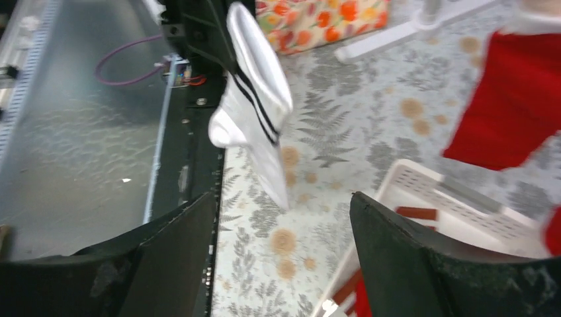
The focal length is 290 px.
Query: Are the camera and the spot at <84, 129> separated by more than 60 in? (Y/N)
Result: N
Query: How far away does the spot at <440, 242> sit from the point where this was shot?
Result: 0.079 m
